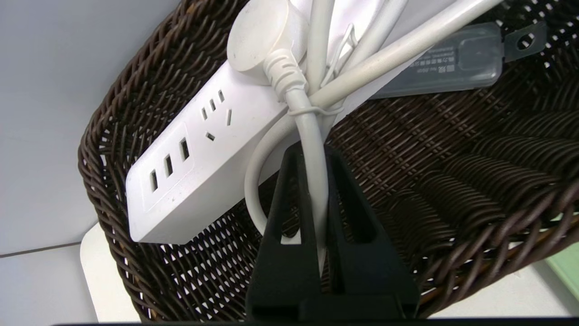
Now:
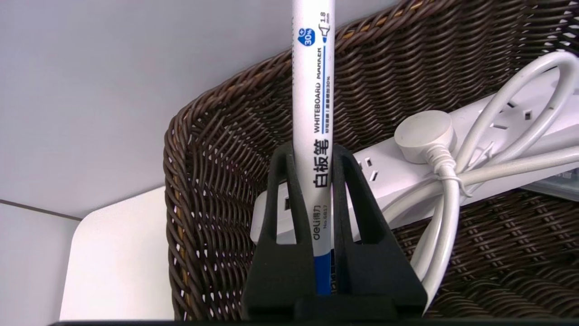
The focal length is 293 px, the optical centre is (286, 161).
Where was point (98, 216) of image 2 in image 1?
[94, 234]
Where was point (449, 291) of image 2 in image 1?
[377, 209]
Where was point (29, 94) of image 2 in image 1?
out of view
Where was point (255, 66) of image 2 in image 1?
[124, 74]
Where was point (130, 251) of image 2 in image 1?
hidden
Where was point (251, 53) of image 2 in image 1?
[114, 62]
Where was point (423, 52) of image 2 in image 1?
out of view
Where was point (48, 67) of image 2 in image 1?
out of view
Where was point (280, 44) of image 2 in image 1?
[135, 43]
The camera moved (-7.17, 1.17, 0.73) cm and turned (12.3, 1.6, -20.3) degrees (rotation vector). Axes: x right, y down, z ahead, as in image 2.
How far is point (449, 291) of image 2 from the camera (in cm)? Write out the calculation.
Match in image 1: (377, 209)
Lens distortion: small
With the camera's turn undone = (377, 209) rotated by (-12.3, -1.6, 20.3) degrees = (339, 305)
Disparity in x = 339 − 449 = -110 px
Pixels from centre = 339 − 286 = 53 px
Depth = (focal length × move right − pixels from centre × move ahead) ÷ disparity = (293 × (-7.17) − 53 × 0.73) ÷ (-110) = (-2100.81 − 38.69) ÷ (-110) = -2139.5 ÷ (-110) = 19.4 cm
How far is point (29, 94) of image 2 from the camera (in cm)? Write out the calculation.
Match in image 1: out of view, so can't triangulate
Estimated depth ≈ 18.4 cm
